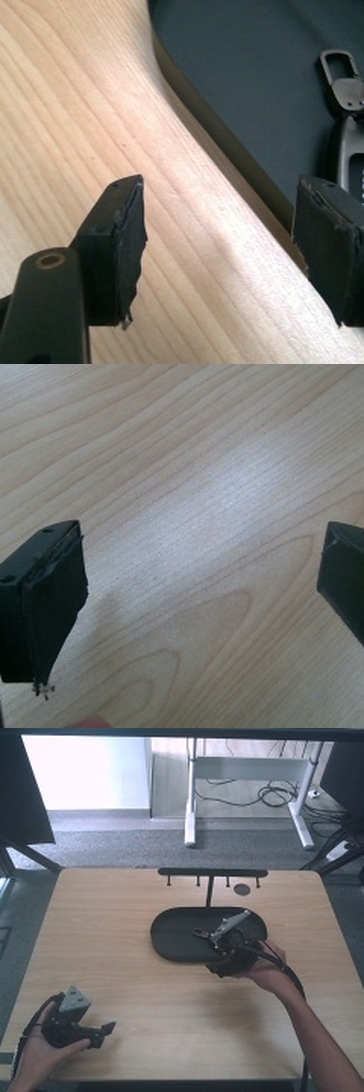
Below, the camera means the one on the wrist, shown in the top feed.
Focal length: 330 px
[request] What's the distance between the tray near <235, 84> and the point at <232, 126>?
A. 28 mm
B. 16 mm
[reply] A. 28 mm
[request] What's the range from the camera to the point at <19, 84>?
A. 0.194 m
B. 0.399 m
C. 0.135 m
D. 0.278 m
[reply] A. 0.194 m
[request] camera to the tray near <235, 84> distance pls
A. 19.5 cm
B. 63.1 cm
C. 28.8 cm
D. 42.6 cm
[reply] A. 19.5 cm
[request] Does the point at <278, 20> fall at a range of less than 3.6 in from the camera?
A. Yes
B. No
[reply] B. No
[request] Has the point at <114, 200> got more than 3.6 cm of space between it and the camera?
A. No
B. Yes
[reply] B. Yes
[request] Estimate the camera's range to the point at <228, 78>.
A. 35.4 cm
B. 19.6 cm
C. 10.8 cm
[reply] B. 19.6 cm
